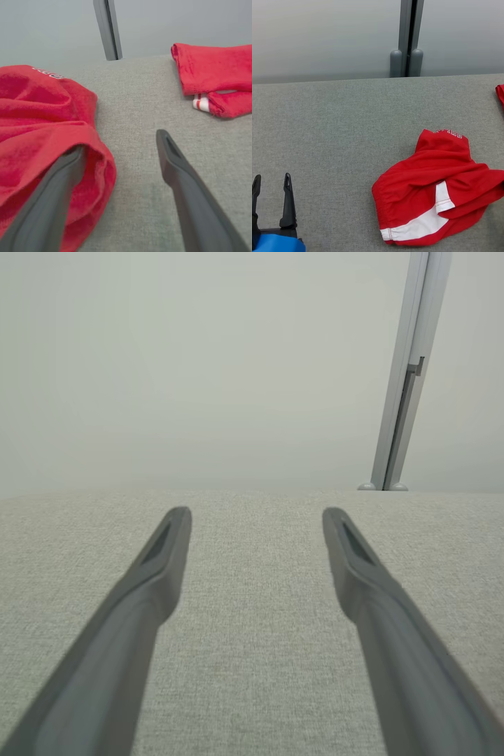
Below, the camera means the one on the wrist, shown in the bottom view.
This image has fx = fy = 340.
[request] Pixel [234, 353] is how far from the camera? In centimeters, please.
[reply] Pixel [234, 353] has a depth from the camera of 64.2 centimeters.
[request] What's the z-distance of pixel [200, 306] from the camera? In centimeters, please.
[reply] From the lens, pixel [200, 306] is about 60.6 centimeters away.
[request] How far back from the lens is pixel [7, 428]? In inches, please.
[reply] Pixel [7, 428] appears at a camera distance of 29.5 inches.
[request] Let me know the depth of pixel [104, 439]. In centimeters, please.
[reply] The camera sees pixel [104, 439] at a depth of 74.8 centimeters.
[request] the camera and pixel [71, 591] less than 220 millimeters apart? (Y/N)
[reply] N
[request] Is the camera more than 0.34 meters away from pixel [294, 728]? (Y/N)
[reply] N
